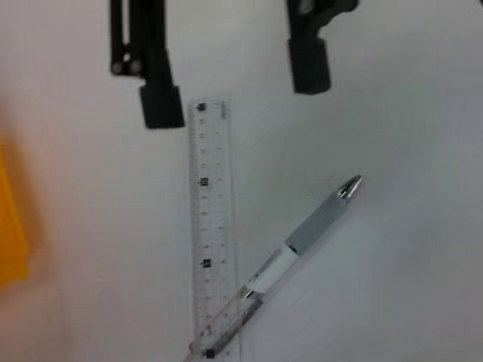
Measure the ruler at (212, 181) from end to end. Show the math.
Actual size ~ 13.7 cm
Edge pixels: (210, 98), (216, 314)
Apparent size = sqrt((216 - 210)**2 + (314 - 98)**2) = 216 px
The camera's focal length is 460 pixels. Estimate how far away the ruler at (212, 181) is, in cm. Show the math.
Depth = focal length * actual size / apparent size = 460 * 13.7 / 216 = 29.2 cm
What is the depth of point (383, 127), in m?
0.27
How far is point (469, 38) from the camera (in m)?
0.26
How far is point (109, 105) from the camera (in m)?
0.33
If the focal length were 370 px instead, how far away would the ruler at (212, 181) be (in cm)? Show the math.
Depth = focal length * actual size / apparent size = 370 * 13.7 / 216 = 23.5 cm
